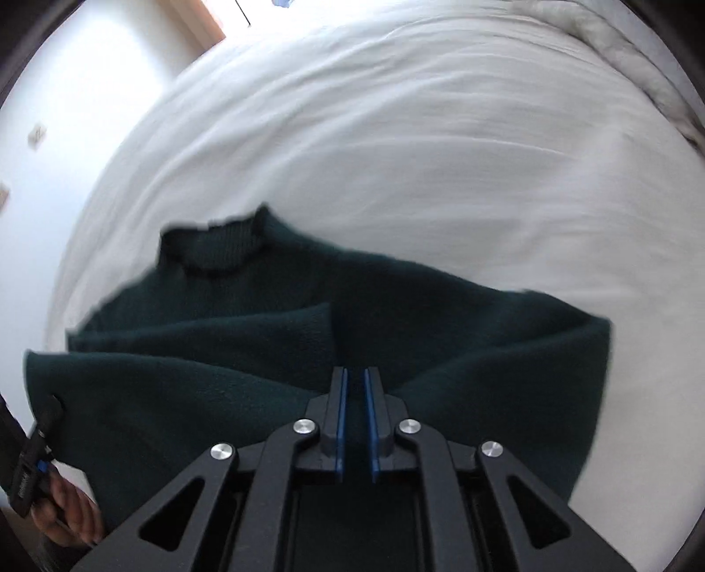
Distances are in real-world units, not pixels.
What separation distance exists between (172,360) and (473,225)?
223 mm

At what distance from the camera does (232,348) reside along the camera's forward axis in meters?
0.156

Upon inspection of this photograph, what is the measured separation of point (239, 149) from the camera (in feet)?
0.820

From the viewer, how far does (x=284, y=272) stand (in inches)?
6.33

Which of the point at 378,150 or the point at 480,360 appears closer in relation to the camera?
the point at 480,360

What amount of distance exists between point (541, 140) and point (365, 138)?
0.171 m

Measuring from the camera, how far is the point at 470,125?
7.59 inches

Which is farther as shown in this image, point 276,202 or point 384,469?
point 276,202

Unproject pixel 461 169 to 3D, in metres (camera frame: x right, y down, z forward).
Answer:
(0.085, -0.107, 0.180)

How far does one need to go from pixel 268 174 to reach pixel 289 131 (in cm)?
6.7

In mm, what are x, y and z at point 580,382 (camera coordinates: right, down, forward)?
(132, 44, 111)

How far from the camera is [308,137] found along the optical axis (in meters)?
0.227

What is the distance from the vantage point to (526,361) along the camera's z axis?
0.121m

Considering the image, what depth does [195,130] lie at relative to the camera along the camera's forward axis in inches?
12.01

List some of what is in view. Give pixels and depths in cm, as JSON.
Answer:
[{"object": "dark green sweater", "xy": [264, 334], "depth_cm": 15.0}]

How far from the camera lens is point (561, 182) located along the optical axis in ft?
0.519

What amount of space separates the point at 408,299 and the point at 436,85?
0.873 ft

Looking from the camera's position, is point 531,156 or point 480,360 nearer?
point 480,360
